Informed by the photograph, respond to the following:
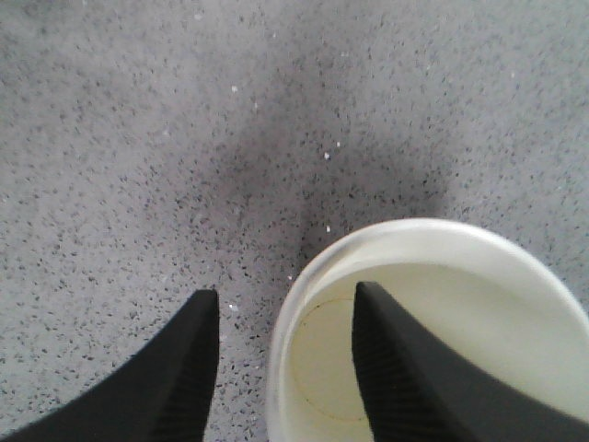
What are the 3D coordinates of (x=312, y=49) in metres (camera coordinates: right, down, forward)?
(0.016, -0.094, 0.287)

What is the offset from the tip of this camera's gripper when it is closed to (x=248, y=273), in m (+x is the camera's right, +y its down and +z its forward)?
(-0.021, 0.010, 0.124)

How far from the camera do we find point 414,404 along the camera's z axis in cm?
7.6

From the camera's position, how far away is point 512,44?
0.299 meters

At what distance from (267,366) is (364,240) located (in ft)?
0.423

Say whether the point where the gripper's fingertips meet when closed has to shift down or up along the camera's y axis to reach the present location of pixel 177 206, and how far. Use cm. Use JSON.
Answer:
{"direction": "up", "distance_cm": 2.5}

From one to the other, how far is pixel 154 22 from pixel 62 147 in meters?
0.096

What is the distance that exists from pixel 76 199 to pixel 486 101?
9.79 inches

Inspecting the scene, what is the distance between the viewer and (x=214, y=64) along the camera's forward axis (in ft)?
0.914

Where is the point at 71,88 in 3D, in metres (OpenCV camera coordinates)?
(-0.126, -0.064, 0.267)

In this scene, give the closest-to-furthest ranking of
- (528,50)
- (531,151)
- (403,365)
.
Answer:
(403,365)
(531,151)
(528,50)

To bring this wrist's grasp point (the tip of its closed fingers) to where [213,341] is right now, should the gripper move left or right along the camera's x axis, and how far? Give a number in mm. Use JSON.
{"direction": "left", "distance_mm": 18}

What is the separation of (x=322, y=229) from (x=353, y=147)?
54 millimetres

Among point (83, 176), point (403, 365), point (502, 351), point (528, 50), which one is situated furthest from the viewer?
point (528, 50)

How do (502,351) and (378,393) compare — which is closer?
(378,393)

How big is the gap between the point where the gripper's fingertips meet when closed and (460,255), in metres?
0.057

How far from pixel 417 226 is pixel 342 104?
0.162 meters

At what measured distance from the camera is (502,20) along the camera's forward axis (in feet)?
0.998

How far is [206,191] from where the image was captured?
256 millimetres

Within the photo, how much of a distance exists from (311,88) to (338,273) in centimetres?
15.4

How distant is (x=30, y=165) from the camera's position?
25.3 cm

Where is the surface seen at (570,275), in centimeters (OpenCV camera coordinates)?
(15.8, 4.3, 25.7)

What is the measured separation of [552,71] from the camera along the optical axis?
11.62 inches

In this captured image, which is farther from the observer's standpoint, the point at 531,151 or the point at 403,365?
the point at 531,151

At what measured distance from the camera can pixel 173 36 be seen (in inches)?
11.09

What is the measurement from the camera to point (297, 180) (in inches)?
10.30

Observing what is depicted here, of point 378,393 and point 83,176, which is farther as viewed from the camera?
point 83,176
